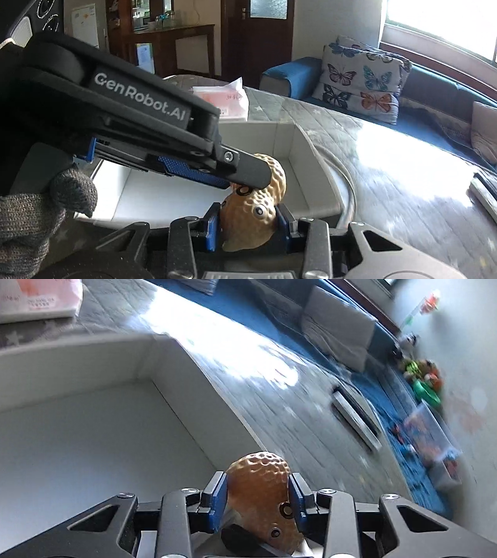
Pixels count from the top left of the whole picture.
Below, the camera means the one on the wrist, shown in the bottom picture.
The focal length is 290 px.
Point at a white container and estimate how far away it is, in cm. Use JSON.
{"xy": [62, 415], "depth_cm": 23.5}
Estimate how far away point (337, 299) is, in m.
1.895
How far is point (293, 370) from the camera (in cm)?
62.4
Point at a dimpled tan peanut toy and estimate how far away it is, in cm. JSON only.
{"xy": [262, 494], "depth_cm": 14.2}
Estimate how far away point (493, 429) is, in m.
1.520
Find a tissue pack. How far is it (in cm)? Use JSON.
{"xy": [37, 289], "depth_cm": 24.6}
